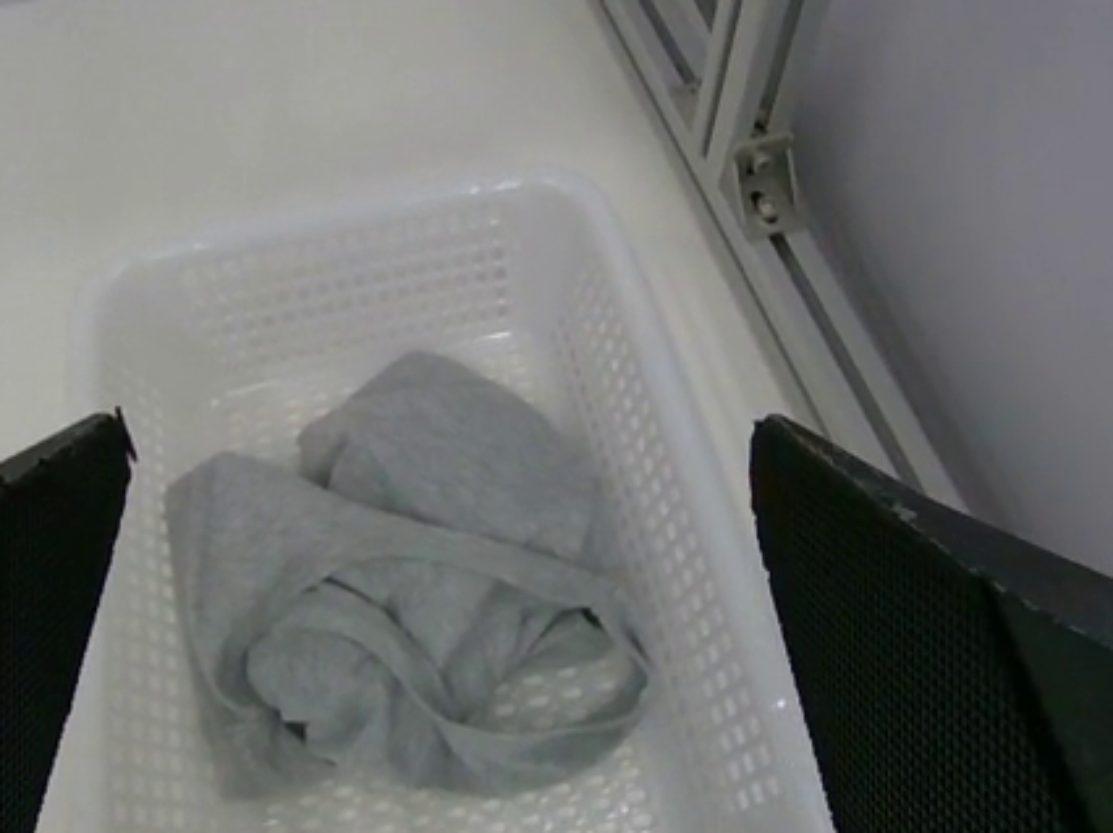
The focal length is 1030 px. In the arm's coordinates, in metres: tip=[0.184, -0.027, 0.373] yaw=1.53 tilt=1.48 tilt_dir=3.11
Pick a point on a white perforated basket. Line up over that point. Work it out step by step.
White perforated basket: pixel (226, 341)
Going straight down, the gripper lands at: (488, 808)
Error right in the image: about -0.134 m
Error up in the image: about 0.219 m
Image right, in the arm's axes = (cos(yaw), sin(yaw)) = (cos(1.53), sin(1.53)) = (0.041, 0.999)
Image up, in the arm's axes = (-sin(yaw), cos(yaw)) = (-0.999, 0.041)
Move = error right * image right + error up * image up = -0.134 * (0.041, 0.999) + 0.219 * (-0.999, 0.041) = (-0.224, -0.125) m
Target = tip + move = (0.184, -0.027) + (-0.224, -0.125) = (-0.040, -0.152) m
Distance to move = sqrt((-0.224)^2 + (-0.125)^2) = 0.257 m
Already lined up (within 0.02 m)? 0.257 >= 0.02, so no
